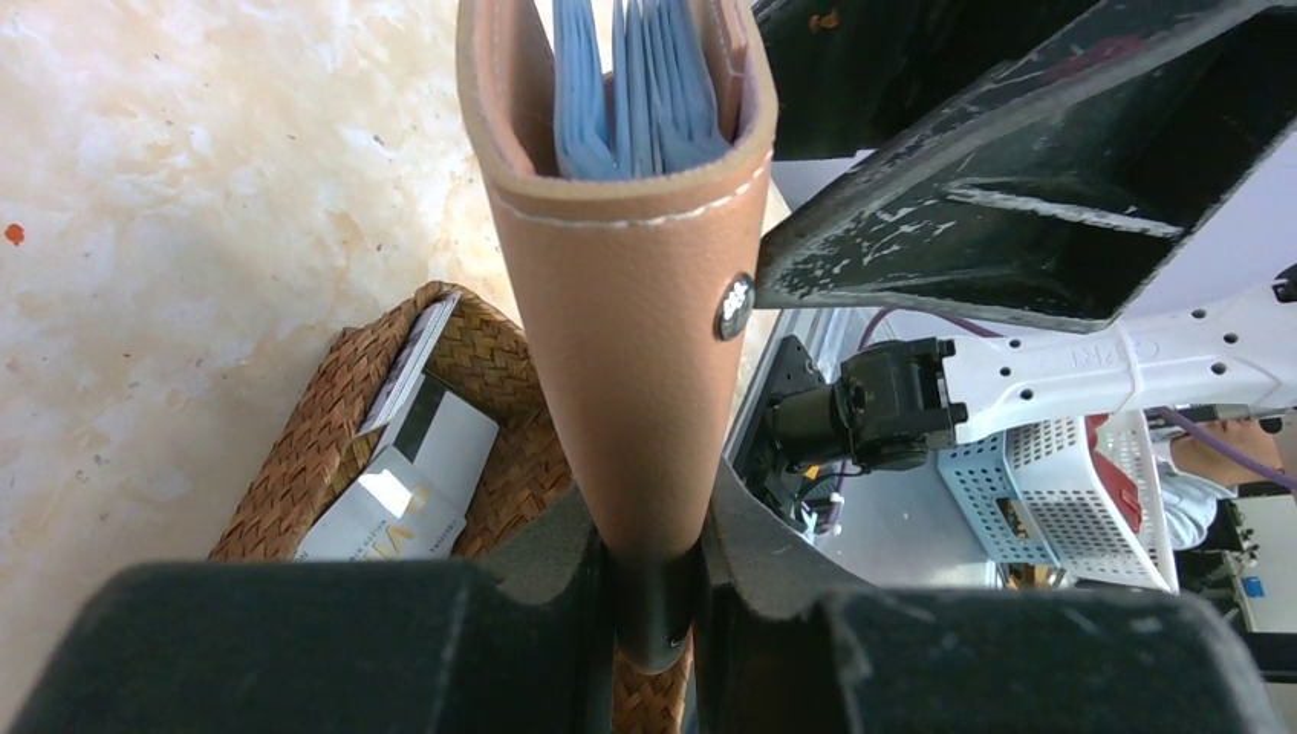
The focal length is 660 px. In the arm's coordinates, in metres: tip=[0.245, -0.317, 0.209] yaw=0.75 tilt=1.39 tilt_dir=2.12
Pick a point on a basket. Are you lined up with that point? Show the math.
Basket: at (317, 459)
Going straight down, the gripper lands at: (321, 548)
Error right in the picture ≈ -0.030 m
Error up in the picture ≈ 0.018 m
Picture right, in the arm's axes = (cos(yaw), sin(yaw)) = (cos(0.75), sin(0.75)) = (0.732, 0.682)
Picture up, in the arm's axes = (-sin(yaw), cos(yaw)) = (-0.682, 0.732)
Move = error right × picture right + error up × picture up = -0.030 × (0.732, 0.682) + 0.018 × (-0.682, 0.732) = (-0.034, -0.007) m
New position = tip + move = (0.245, -0.317) + (-0.034, -0.007) = (0.211, -0.324) m
Distance to move = √((-0.034)² + (-0.007)²) = 0.035 m
Lined up (within 0.02 m)? 0.035 ≥ 0.02, so no
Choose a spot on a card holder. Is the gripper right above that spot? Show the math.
Card holder: at (627, 248)
Going straight down, the gripper lands at: (321, 548)
Error right in the picture ≈ -0.075 m, ignoring height (the point only appears right of the landing spot because of the viewpoint)
Error up in the picture ≈ -0.015 m, ignoring height (the point only appears above the landing spot because of the viewpoint)
Picture right, in the arm's axes = (cos(yaw), sin(yaw)) = (cos(0.75), sin(0.75)) = (0.732, 0.682)
Picture up, in the arm's axes = (-sin(yaw), cos(yaw)) = (-0.682, 0.732)
Move = error right × picture right + error up × picture up = -0.075 × (0.732, 0.682) + (-0.015) × (-0.682, 0.732) = (-0.045, -0.062) m
New position = tip + move = (0.245, -0.317) + (-0.045, -0.062) = (0.200, -0.379) m
Distance to move = √((-0.045)² + (-0.062)²) = 0.077 m
Lined up (within 0.02 m)? 0.077 ≥ 0.02, so no
